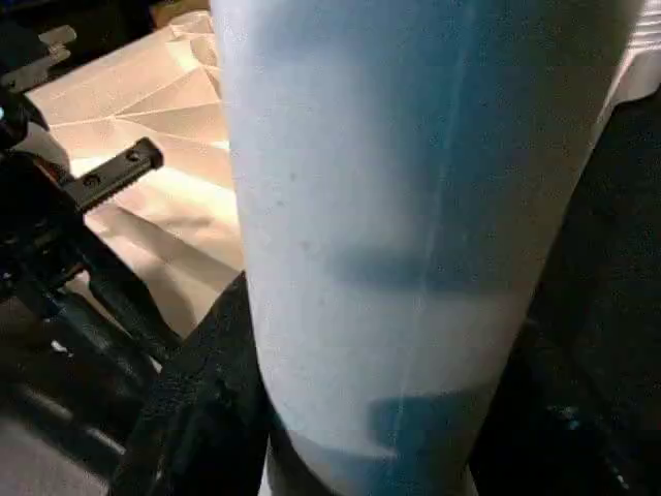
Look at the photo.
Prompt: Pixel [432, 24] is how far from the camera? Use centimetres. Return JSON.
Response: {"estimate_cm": 3.5}

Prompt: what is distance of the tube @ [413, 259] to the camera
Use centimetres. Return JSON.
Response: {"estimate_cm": 4.7}

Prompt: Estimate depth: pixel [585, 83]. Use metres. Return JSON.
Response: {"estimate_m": 0.040}

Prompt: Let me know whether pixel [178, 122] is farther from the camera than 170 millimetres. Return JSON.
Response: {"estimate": true}

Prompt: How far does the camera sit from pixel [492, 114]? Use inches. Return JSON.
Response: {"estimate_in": 1.5}

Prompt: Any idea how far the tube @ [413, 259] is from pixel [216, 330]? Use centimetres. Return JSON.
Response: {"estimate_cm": 4.4}

